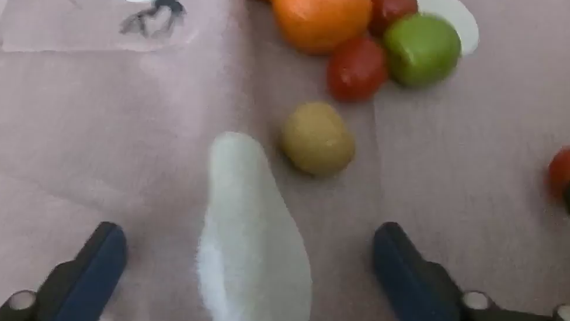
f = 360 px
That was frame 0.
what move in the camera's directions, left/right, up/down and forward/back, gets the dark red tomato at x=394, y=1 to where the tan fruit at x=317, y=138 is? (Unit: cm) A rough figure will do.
5 centimetres left, then 7 centimetres down, then 4 centimetres back.
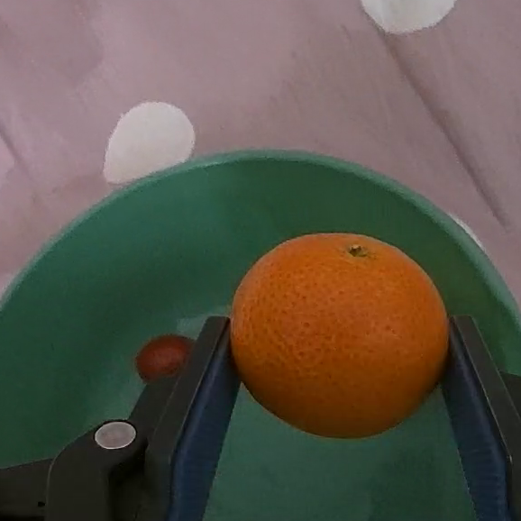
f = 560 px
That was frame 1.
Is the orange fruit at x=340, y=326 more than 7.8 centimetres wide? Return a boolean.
False
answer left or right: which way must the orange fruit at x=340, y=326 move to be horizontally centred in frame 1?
Left.
